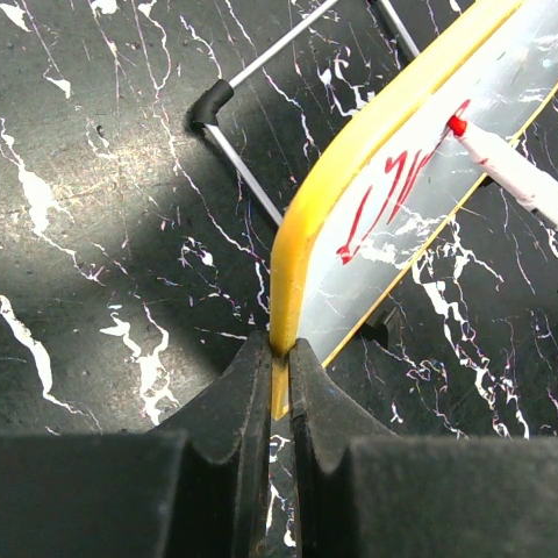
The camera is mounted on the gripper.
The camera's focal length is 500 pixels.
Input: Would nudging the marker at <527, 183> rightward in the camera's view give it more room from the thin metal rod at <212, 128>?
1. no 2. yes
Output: 2
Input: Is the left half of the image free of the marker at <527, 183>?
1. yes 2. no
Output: 1
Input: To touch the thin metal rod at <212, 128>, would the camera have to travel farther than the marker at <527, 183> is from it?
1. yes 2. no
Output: 1
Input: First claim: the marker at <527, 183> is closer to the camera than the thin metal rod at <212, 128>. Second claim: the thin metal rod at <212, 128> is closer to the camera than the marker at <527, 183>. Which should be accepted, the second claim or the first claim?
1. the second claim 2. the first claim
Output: 2
